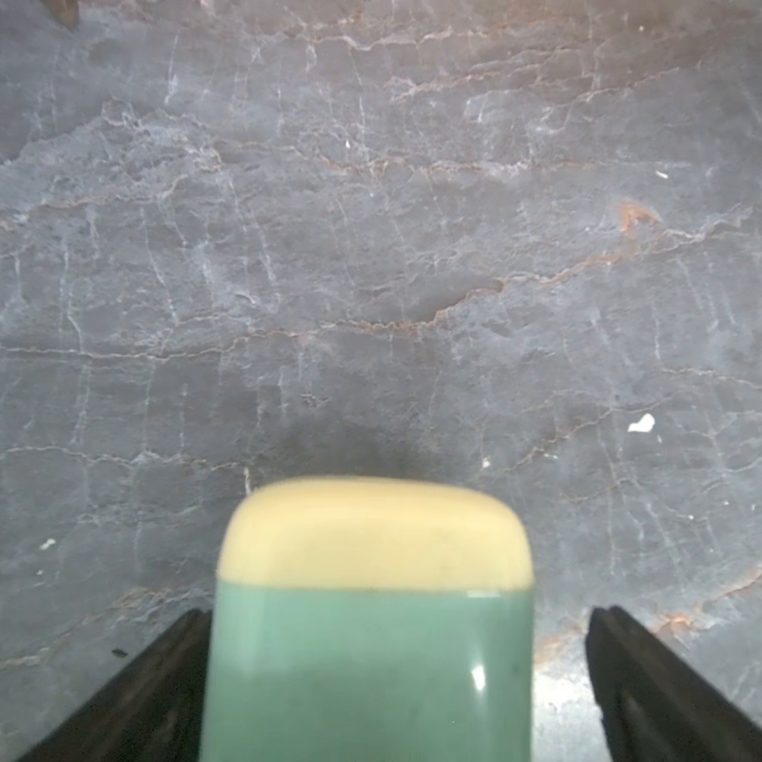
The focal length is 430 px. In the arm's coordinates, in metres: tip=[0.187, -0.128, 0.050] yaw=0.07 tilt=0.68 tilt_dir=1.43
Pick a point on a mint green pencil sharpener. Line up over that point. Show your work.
Mint green pencil sharpener: at (367, 659)
Going straight down, the gripper lands at: (401, 625)
Error right in the picture ≈ -0.011 m
Error up in the picture ≈ 0.006 m, after correcting for the viewing angle (in raw pixels, the point is below the landing spot)
Picture right, in the arm's axes = (cos(yaw), sin(yaw)) = (cos(0.07), sin(0.07)) = (0.998, 0.070)
Picture up, in the arm's axes = (-sin(yaw), cos(yaw)) = (-0.070, 0.998)
Move = error right × picture right + error up × picture up = -0.011 × (0.998, 0.070) + 0.006 × (-0.070, 0.998) = (-0.011, 0.005) m
Goal = tip + move = (0.187, -0.128) + (-0.011, 0.005) = (0.176, -0.123) m
Distance to move = √((-0.011)² + 0.005²) = 0.012 m
Lined up before moving (within 0.02 m)? 0.012 < 0.02, so yes
